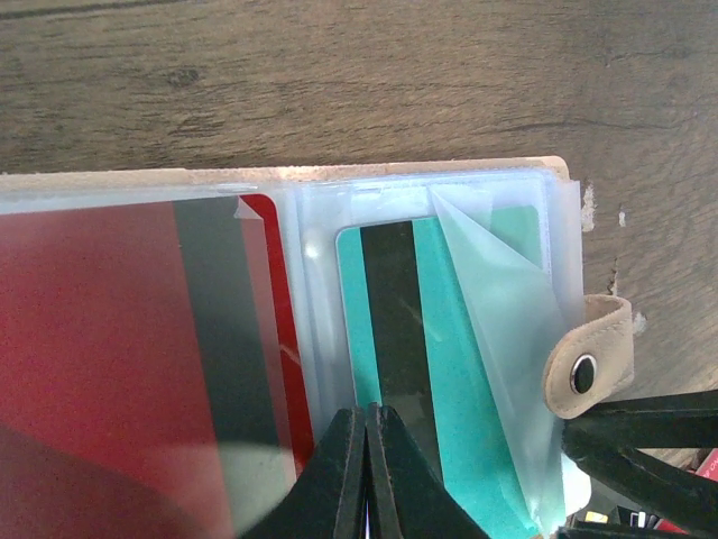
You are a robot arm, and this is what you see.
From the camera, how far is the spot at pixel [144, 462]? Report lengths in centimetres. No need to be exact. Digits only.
8
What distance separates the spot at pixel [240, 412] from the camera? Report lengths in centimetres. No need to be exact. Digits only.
8
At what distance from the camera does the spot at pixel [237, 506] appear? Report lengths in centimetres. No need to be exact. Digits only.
8
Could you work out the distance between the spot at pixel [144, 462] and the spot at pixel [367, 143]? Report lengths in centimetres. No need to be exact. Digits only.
8
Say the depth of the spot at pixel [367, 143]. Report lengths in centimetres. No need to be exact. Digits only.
10
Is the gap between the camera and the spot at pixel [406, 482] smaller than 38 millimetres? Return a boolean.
false
